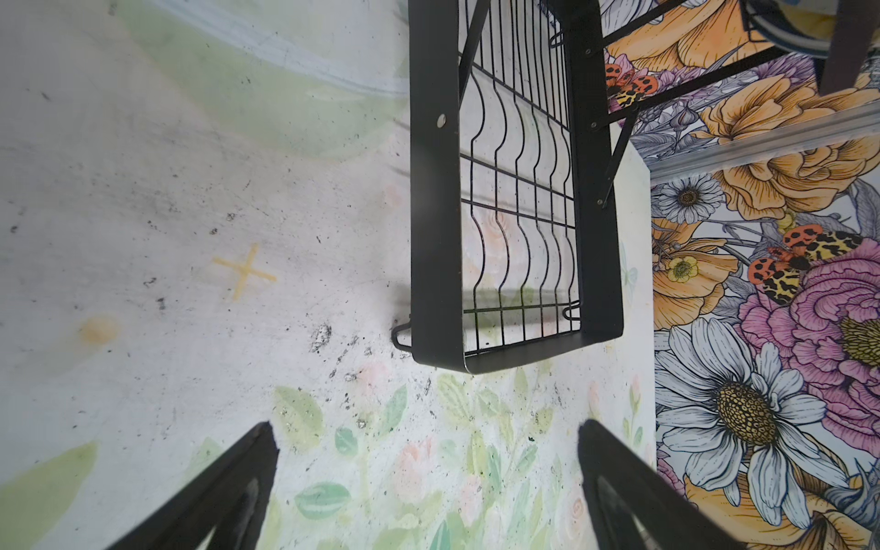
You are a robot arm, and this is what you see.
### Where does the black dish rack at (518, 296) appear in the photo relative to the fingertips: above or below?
above

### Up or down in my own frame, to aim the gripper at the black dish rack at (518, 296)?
down

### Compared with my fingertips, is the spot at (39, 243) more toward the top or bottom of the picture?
top

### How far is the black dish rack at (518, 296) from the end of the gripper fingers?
25.7 cm

